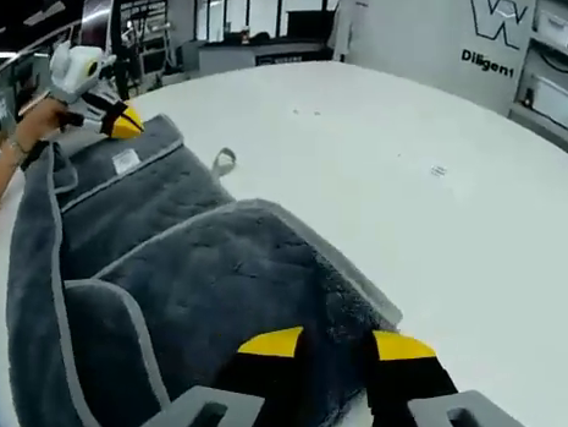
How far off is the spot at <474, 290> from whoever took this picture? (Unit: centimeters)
13.3 centimeters
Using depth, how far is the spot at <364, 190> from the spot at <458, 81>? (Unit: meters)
2.421 meters
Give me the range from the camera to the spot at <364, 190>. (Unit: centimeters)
22.2 centimeters
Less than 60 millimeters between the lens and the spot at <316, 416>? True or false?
False
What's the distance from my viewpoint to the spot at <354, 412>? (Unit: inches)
3.4 inches
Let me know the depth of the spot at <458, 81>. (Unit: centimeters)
173.1 centimeters
